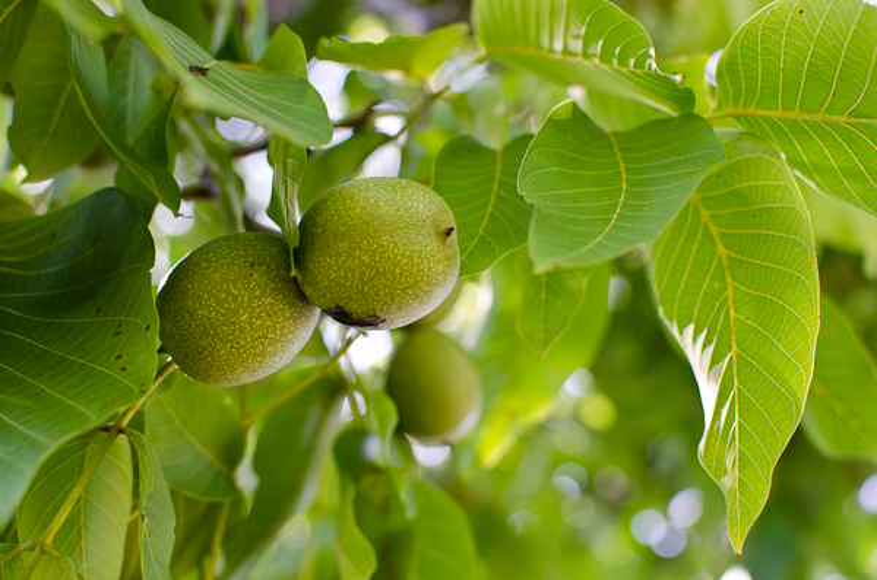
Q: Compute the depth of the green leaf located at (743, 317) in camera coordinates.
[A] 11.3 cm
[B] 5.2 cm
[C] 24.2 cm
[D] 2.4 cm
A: [C]
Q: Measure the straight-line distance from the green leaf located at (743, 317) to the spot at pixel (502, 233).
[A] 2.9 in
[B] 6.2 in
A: [A]
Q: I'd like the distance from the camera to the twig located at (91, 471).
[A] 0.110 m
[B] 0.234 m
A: [B]
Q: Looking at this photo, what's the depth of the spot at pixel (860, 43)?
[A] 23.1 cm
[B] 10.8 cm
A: [A]
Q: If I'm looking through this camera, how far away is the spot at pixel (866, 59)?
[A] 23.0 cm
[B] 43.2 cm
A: [A]
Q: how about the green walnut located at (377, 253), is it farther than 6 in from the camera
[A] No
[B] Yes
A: [B]
